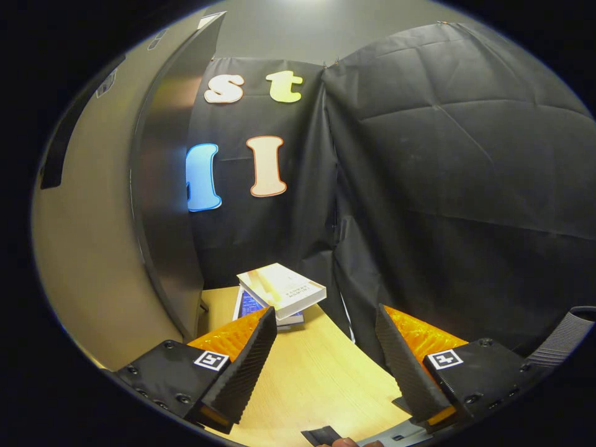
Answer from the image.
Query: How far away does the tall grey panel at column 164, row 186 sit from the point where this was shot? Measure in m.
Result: roughly 0.340 m
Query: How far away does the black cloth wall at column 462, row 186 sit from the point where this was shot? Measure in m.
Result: roughly 0.376 m
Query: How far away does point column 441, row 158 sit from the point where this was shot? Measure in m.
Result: roughly 0.413 m
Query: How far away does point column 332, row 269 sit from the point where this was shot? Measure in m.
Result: roughly 0.964 m
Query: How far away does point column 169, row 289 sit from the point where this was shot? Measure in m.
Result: roughly 0.294 m
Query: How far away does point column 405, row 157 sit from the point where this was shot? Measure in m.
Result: roughly 0.521 m
